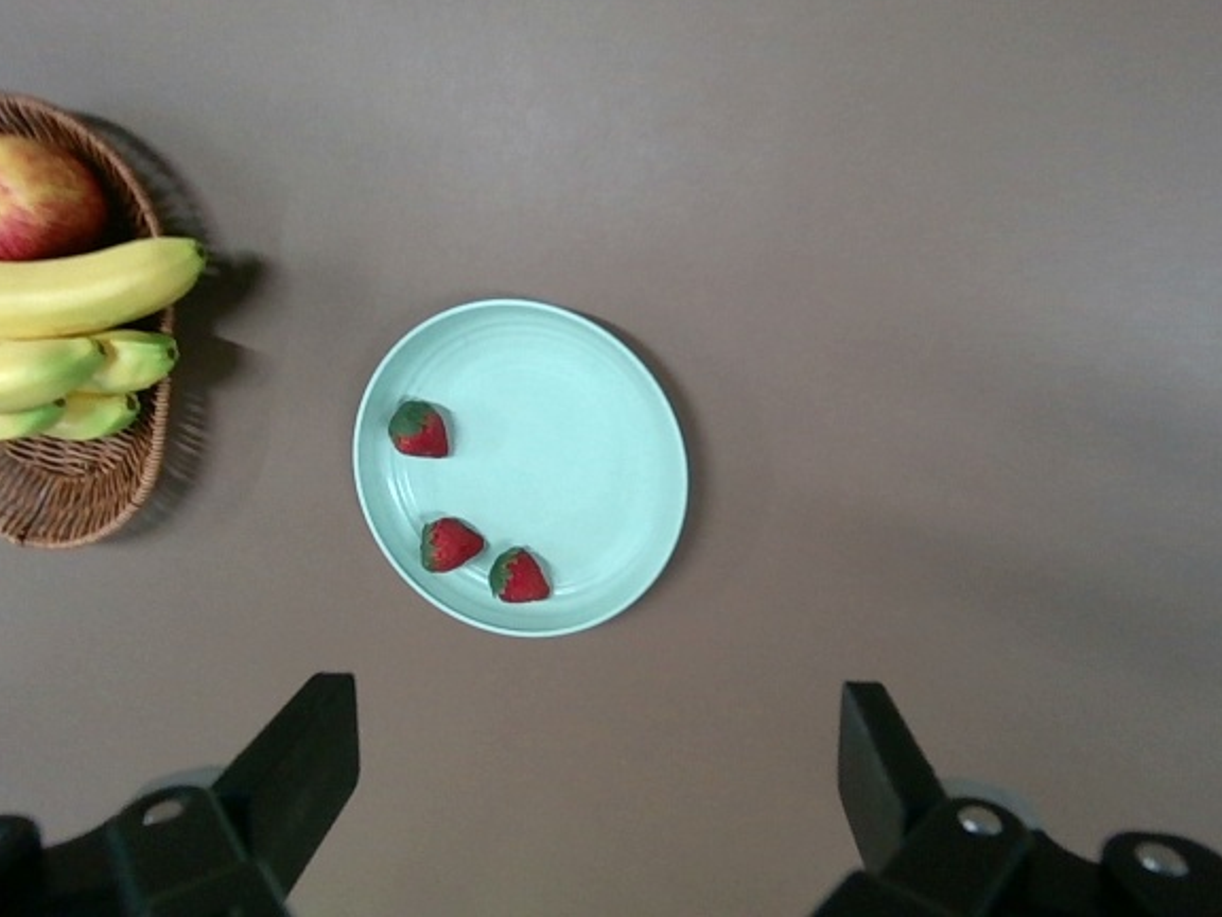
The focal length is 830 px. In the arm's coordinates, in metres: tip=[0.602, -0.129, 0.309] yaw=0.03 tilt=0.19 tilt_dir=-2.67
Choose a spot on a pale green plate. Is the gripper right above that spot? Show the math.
Pale green plate: at (595, 398)
Spot straight below the gripper: (727, 433)
Offset right in the image ~ -0.074 m
Offset up in the image ~ 0.021 m
Image right, in the arm's axes = (cos(yaw), sin(yaw)) = (cos(0.03), sin(0.03)) = (1.000, 0.030)
Image up, in the arm's axes = (-sin(yaw), cos(yaw)) = (-0.030, 1.000)
Move = offset right * image right + offset up * image up = -0.074 * (1.000, 0.030) + 0.021 * (-0.030, 1.000) = (-0.075, 0.019) m
New position = tip + move = (0.602, -0.129) + (-0.075, 0.019) = (0.527, -0.110) m
Distance to move = sqrt((-0.075)**2 + 0.019**2) = 0.077 m
Lined up (within 0.02 m)? 0.077 >= 0.02, so no
